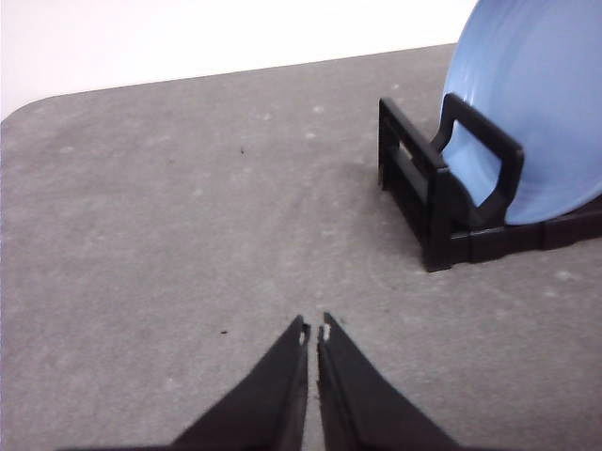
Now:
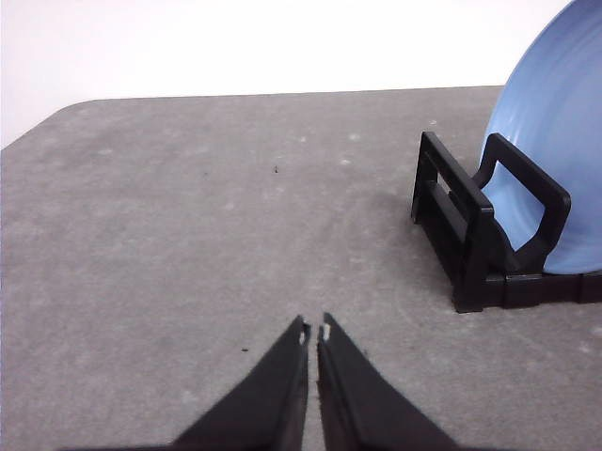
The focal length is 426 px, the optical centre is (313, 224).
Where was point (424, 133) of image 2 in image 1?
[381, 100]
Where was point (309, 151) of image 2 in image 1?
[274, 128]
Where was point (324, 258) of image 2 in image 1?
[296, 234]
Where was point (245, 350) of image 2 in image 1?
[224, 333]
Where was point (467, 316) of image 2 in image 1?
[437, 274]
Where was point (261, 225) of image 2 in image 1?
[231, 208]
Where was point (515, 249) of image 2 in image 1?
[477, 205]
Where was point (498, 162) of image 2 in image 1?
[456, 121]
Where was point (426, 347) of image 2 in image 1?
[399, 308]
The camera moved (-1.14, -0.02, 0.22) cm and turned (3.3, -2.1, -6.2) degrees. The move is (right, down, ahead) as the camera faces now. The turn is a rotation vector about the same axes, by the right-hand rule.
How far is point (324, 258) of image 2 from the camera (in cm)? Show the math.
In image 1: (296, 234)
Lens distortion: small
Without the rotation = (296, 234) rotated by (-3.3, 2.1, 6.2) degrees = (309, 257)
Parallax in x = 309 − 324 = -15 px
Pixels from centre = 309 − 313 = -4 px
Depth = (focal length × move right − pixels from centre × move ahead) / parallax = (426 × (-1.14) − (-4) × 0.22) / (-15) = (-485.64 − (-0.88)) / (-15) = -484.76 / (-15) = 32.3 cm
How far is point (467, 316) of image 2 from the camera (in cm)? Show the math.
In image 1: (437, 274)
Lens distortion: small
Without the rotation = (437, 274) rotated by (-3.3, 2.1, 6.2) degrees = (448, 314)
Parallax in x = 448 − 467 = -19 px
Pixels from centre = 448 − 313 = 135 px
Depth = (focal length × move right − pixels from centre × move ahead) / parallax = (426 × (-1.14) − 135 × 0.22) / (-19) = (-485.64 − 29.7) / (-19) = -515.34 / (-19) = 27.1 cm
